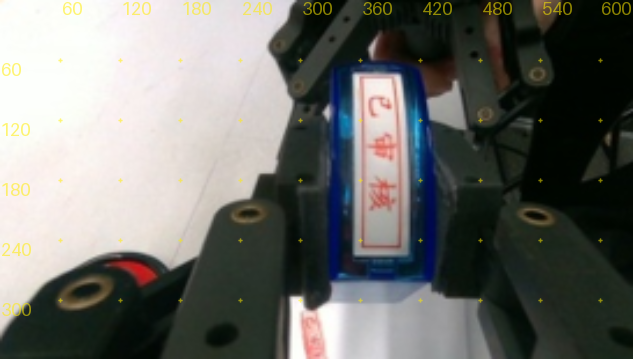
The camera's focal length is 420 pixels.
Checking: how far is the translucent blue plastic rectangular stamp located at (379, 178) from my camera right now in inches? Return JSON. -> {"result_in": 3.8}
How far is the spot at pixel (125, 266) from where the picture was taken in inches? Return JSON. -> {"result_in": 9.5}
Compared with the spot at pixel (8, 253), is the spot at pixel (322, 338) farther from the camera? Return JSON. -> {"result": false}
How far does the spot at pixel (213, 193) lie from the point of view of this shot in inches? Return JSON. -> {"result_in": 11.7}
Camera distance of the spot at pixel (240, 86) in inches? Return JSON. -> {"result_in": 15.0}
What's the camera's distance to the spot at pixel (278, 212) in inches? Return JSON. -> {"result_in": 3.2}
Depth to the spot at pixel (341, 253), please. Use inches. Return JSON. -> {"result_in": 3.8}
